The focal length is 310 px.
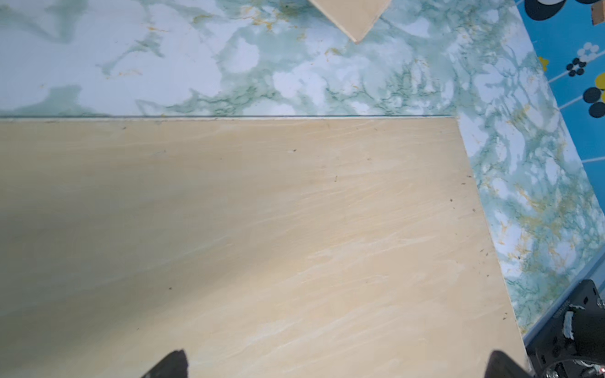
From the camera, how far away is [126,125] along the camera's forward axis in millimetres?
229

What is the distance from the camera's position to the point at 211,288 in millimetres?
224

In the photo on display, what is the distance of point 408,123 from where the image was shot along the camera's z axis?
1.148 feet

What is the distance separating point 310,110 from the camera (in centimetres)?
30.5

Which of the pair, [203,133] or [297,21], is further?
[297,21]

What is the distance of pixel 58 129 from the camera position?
21.3 centimetres

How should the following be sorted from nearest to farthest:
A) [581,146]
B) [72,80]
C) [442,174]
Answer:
[72,80] → [442,174] → [581,146]

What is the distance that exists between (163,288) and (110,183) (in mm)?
74

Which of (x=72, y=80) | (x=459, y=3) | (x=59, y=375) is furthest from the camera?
(x=459, y=3)

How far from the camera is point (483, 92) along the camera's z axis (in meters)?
0.448

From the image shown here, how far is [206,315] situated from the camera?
21.9 cm

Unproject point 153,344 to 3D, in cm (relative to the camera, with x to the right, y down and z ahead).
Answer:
(-9.3, 9.2, 20.3)

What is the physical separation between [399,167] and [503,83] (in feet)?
0.996

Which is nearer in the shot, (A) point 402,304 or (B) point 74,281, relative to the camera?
(B) point 74,281

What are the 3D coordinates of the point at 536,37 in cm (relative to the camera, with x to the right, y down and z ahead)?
(48.5, -29.3, 60.1)

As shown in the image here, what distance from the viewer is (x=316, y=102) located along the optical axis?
311mm

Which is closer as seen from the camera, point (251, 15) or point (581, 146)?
point (251, 15)

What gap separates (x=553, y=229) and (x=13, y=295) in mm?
602

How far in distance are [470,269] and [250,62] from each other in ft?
1.022

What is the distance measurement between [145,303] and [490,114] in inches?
18.90

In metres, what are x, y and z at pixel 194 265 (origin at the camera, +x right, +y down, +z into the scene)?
(-0.075, 0.051, 0.223)

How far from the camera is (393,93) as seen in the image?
0.363m

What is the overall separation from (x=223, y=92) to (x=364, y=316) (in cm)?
22.0
